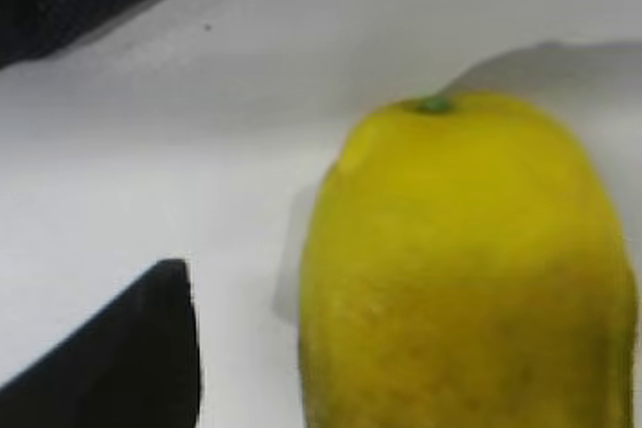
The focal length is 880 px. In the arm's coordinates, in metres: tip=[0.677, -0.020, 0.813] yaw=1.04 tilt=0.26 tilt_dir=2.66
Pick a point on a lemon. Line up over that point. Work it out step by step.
Lemon: at (466, 335)
Spot straight below the gripper: (425, 316)
Error right in the picture ≈ 0.005 m
Error up in the picture ≈ 0.001 m
Picture right, in the arm's axes = (cos(yaw), sin(yaw)) = (cos(1.04), sin(1.04)) = (0.506, 0.862)
Picture up, in the arm's axes = (-sin(yaw), cos(yaw)) = (-0.862, 0.506)
Move = error right · picture right + error up · picture up = 0.005 · (0.506, 0.862) + 0.001 · (-0.862, 0.506) = (0.002, 0.005) m
Target = tip + move = (0.677, -0.020) + (0.002, 0.005) = (0.679, -0.015) m
Distance to move = √(0.002² + 0.005²) = 0.005 m
Lined up already (within 0.02 m)? 0.005 < 0.02, so yes
